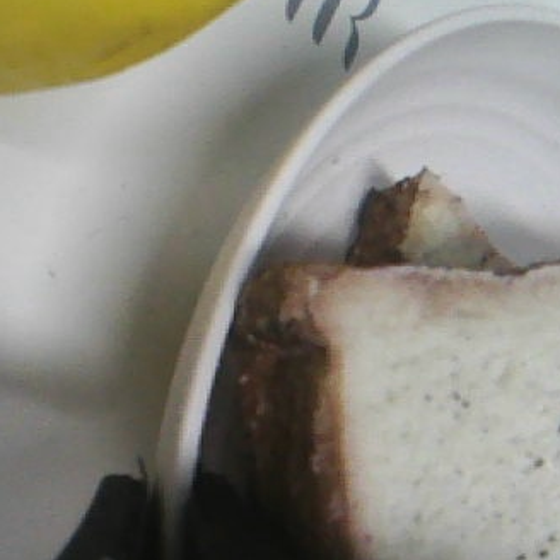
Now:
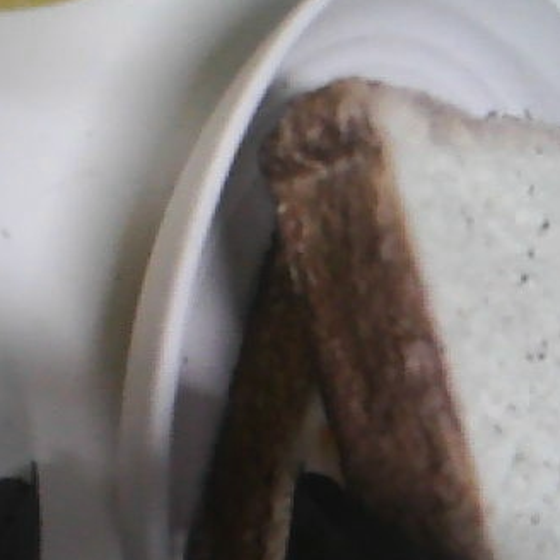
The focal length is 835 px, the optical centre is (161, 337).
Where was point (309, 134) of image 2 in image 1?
moved
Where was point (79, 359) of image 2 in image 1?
[116, 382]
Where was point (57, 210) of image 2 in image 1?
[97, 252]
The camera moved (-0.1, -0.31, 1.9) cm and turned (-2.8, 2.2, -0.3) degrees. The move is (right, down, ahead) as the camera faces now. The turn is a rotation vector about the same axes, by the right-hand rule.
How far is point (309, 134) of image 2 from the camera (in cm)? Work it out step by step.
Same point in image 1: it moved, so can't triangulate
Depth by eye ≈ 12.0 cm
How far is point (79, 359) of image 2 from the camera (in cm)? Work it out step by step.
Same point in image 1: (116, 382)
Lens distortion: small
Corrected for the turn = (116, 382) rotated by (2.8, -2.2, 0.3) degrees = (84, 341)
Shift in y = 341 - 359 = -18 px
Pixels from centre = 341 - 337 = 4 px
Depth = (focal length · move down - pixels from centre · move ahead) / shift = (835 · (-0.31) - 4 · 1.9) / (-18) = (-258.85 - 7.6) / (-18) = -266.45 / (-18) = 14.8 cm
